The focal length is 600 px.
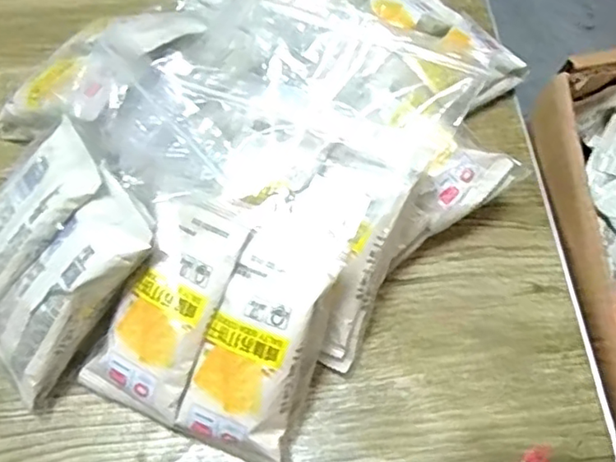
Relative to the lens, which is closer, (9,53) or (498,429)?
(498,429)

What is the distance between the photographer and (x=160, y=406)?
0.333 m

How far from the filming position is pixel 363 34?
0.364m

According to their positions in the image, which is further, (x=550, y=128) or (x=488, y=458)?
(x=550, y=128)

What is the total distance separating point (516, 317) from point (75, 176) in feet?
0.929

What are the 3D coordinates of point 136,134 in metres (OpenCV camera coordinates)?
(-0.101, -0.057, 0.354)

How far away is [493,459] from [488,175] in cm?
17.0

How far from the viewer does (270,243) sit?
12.90 inches

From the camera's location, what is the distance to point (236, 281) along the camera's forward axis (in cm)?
33.0

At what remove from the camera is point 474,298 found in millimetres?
391

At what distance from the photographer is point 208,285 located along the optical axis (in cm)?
32.6

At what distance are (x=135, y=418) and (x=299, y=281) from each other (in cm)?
13.4

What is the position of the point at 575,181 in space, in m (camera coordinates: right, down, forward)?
(0.174, -0.032, 0.391)

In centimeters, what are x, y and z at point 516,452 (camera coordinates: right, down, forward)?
(11.8, 12.6, 34.3)

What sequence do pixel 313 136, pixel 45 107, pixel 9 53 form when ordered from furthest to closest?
1. pixel 9 53
2. pixel 45 107
3. pixel 313 136

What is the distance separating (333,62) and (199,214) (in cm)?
12.5

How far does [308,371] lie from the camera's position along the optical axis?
33.5cm

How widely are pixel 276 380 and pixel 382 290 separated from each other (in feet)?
0.350

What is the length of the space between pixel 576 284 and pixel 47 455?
0.339 m

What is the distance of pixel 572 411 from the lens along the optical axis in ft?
1.161

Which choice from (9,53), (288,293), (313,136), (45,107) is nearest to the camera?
(288,293)

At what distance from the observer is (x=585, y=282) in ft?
1.250

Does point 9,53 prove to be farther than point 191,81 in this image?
Yes
